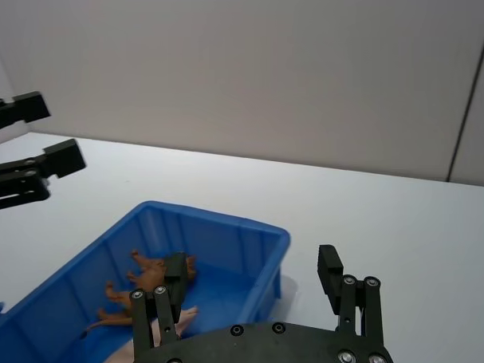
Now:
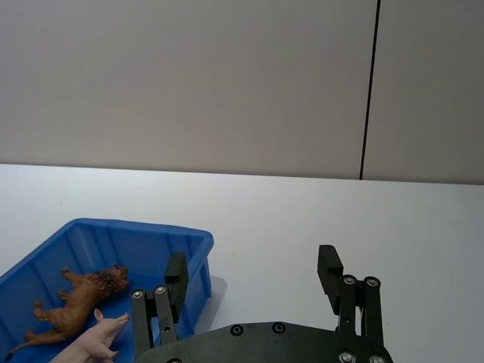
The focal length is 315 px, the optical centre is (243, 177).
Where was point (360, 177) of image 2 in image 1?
[448, 179]
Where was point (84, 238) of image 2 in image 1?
[154, 221]
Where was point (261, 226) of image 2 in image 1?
[333, 225]
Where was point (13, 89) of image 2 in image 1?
[90, 68]
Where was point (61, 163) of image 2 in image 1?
[128, 142]
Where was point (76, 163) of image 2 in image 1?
[143, 142]
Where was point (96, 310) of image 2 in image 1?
hidden
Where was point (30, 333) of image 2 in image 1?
[102, 312]
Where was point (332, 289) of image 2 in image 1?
on the gripper
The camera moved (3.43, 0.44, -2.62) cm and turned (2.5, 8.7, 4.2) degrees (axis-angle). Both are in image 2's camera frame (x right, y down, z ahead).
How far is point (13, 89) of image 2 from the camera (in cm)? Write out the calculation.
Same point in image 1: (90, 68)
Lens distortion: small
Without the rotation = (90, 68) rotated by (-2.5, -8.7, -4.2) degrees = (20, 88)
Parallax in x = 20 - 13 = 7 px, too small to triangulate
Depth ~ 62.3 cm
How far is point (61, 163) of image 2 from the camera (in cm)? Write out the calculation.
Same point in image 1: (128, 142)
Lens distortion: small
Without the rotation = (128, 142) rotated by (-2.5, -8.7, -4.2) degrees = (69, 165)
Parallax in x = 69 - 61 = 8 px, too small to triangulate
Depth ~ 68.6 cm
